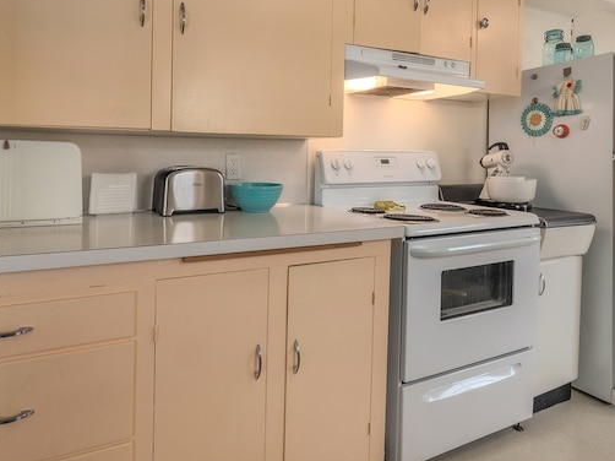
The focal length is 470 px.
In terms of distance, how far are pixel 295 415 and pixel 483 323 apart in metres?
0.83

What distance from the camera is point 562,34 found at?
2.79 metres

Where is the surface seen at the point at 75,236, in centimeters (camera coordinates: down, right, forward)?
(1, -66, 133)

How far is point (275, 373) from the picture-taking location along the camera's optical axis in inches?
57.0

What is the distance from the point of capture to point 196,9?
5.18 ft

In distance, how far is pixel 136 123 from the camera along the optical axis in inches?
60.4

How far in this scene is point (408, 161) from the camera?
7.97ft

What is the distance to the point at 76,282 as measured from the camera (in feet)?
3.74

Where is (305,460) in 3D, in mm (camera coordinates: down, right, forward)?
(739, -6, 1537)

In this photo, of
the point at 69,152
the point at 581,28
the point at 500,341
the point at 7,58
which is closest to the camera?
the point at 7,58

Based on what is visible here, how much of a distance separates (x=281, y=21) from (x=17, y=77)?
91 cm

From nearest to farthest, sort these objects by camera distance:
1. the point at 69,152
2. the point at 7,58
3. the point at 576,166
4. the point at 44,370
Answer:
1. the point at 44,370
2. the point at 7,58
3. the point at 69,152
4. the point at 576,166

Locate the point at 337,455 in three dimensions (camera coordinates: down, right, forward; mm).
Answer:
(753, 100, 1600)

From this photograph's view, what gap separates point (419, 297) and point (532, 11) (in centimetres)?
227

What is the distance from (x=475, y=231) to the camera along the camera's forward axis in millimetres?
1807

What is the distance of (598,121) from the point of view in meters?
2.24

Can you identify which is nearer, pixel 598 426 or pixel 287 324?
pixel 287 324

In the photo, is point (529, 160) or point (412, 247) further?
point (529, 160)

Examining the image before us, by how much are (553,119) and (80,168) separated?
225 centimetres

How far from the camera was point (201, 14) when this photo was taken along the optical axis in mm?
1589

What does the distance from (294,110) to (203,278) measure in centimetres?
82

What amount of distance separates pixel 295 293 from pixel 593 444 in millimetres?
1551

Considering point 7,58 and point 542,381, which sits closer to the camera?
point 7,58
